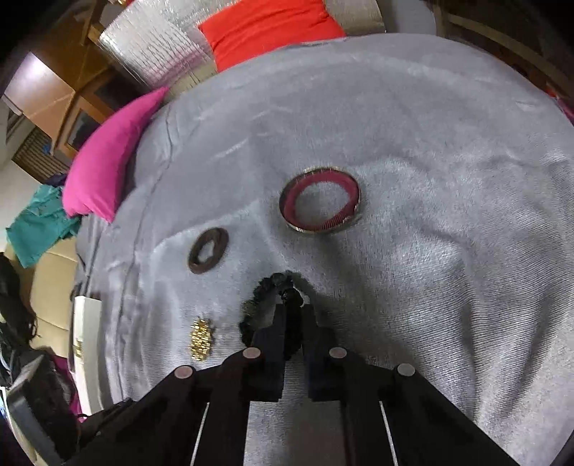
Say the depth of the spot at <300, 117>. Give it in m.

0.222 meters

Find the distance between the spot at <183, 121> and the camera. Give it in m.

0.405 meters

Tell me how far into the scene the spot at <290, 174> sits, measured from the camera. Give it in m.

0.186 meters

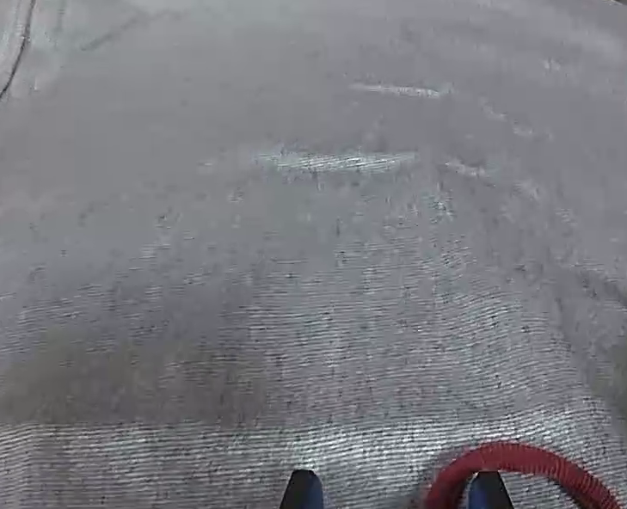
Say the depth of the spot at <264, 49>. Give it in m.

0.292 meters

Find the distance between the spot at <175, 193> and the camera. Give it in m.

0.200 meters

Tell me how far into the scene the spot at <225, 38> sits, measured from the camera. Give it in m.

0.308 meters

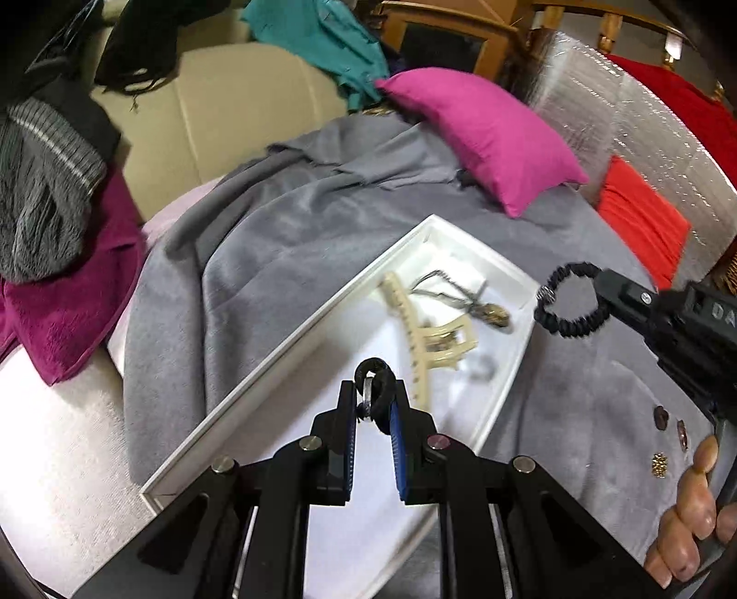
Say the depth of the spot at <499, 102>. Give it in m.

0.359 meters

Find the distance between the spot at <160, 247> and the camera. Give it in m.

0.202 meters

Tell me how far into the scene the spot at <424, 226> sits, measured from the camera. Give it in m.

0.261 meters

